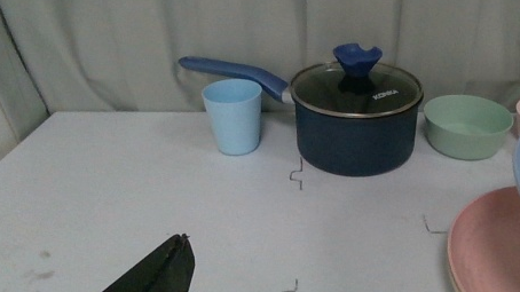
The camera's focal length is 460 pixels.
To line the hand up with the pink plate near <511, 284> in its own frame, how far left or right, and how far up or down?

0.155 m right, 0.242 m down

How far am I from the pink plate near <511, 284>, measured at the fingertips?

0.356 m

